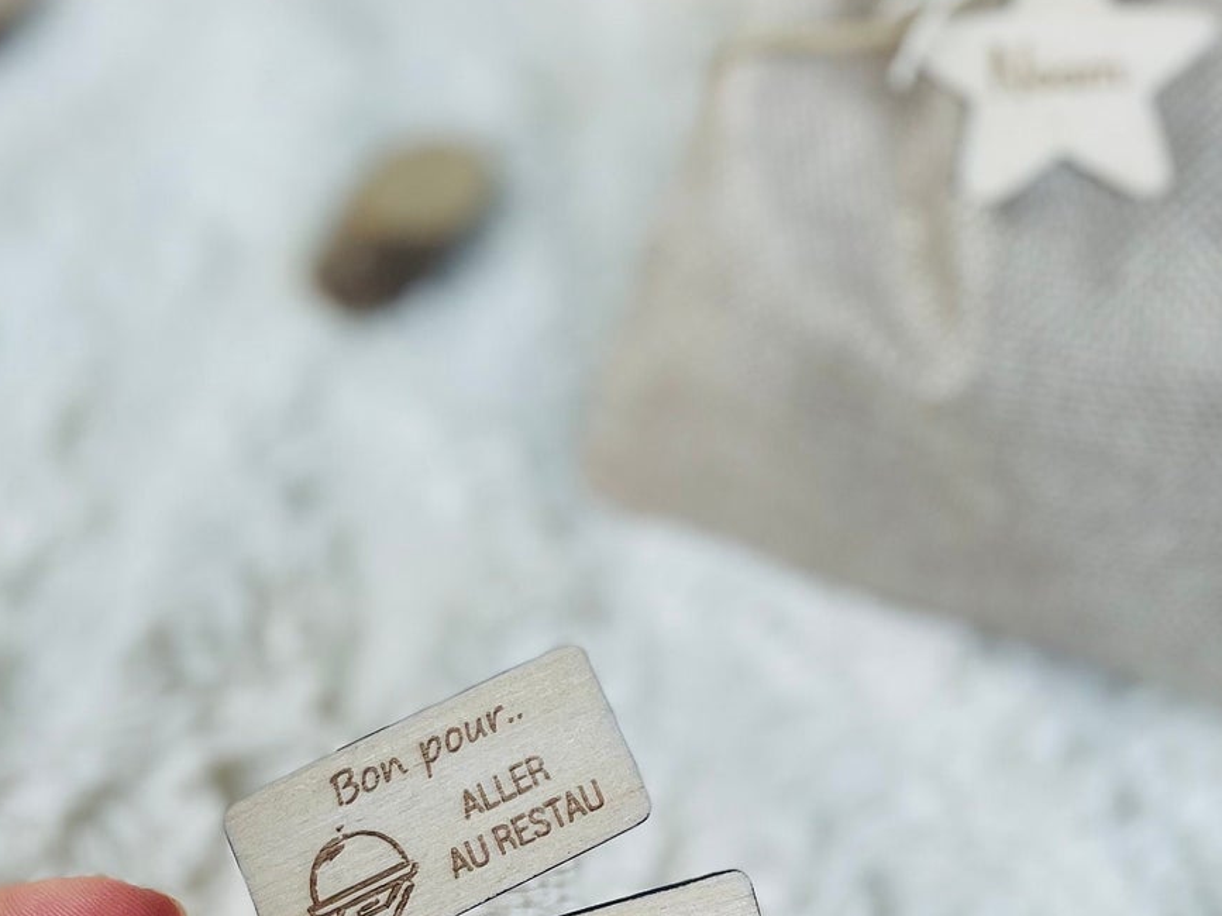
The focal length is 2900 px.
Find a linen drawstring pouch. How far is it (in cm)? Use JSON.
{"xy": [1088, 195], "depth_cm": 42.6}
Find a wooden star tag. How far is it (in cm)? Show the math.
Position in the image: (1067, 83)
Edge pixels: (970, 110), (1214, 42)
Size in pixels = √((1214 − 970)² + (110 − 42)²) = 253 px
Physical size ≈ 3.7 cm
Distance from the camera = focal length × physical size / size in pixels = 2900 × 3.7 / 253 = 42.4 cm
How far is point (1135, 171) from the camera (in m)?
0.420
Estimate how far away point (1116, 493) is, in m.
0.424
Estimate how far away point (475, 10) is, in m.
0.574
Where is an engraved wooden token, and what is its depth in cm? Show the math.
Position in the image: (437, 811)
Edge pixels: (252, 892), (616, 729)
Size in pixels = √((616 − 252)² + (892 − 729)²) = 399 px
Physical size ≈ 4.5 cm
Distance from the camera = focal length × physical size / size in pixels = 2900 × 4.5 / 399 = 32.7 cm
